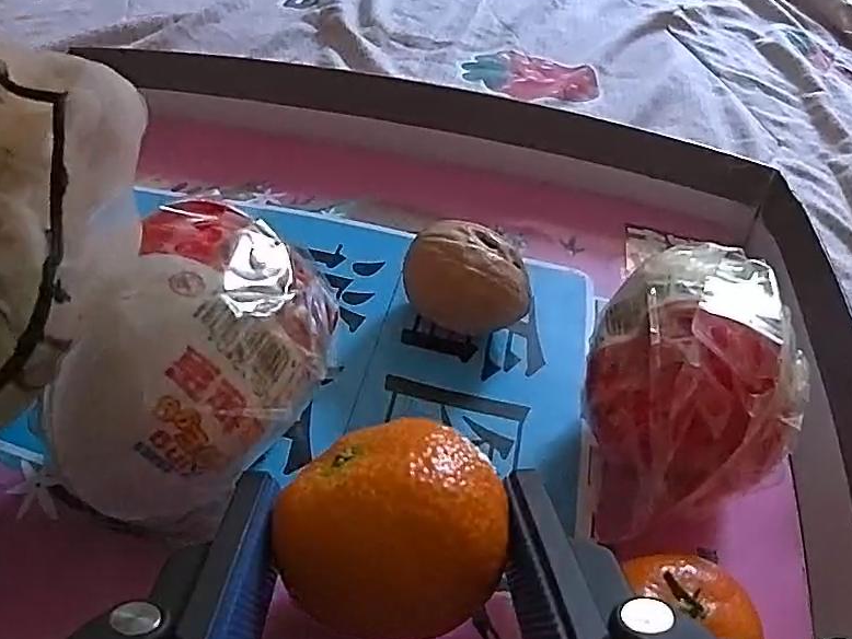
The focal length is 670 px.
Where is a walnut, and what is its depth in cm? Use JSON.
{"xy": [468, 280], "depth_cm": 17.2}
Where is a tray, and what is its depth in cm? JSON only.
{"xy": [840, 318], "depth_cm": 16.5}
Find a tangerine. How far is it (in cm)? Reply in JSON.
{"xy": [391, 543], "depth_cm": 9.6}
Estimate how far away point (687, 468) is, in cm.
11.9
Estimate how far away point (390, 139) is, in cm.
25.2
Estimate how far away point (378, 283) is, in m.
0.20
